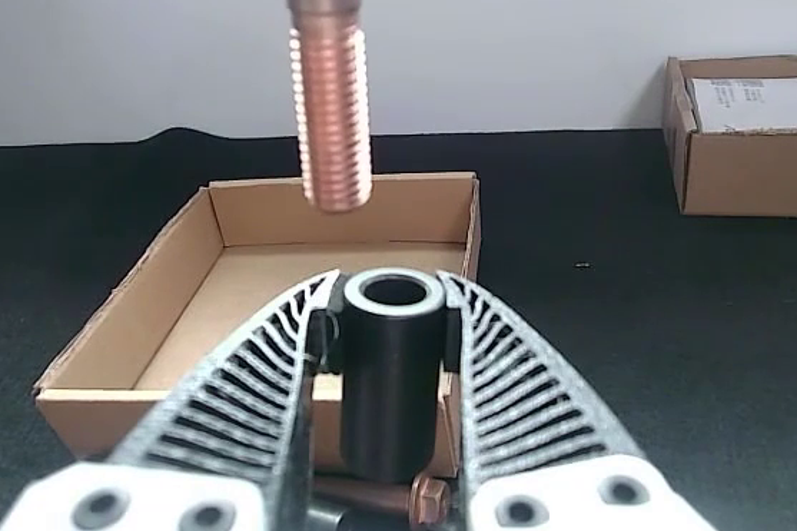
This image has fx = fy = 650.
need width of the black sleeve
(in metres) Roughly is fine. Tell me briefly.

Edge to edge, the black sleeve spans 0.02 m.

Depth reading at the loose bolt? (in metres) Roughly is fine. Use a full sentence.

The distance from the camera to the loose bolt comes out to 0.23 m.

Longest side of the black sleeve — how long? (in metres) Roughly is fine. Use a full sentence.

At full length, the black sleeve measures close to 0.04 m.

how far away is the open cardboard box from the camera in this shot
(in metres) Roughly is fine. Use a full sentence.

From where the picture was taken, the open cardboard box is about 0.25 m away.

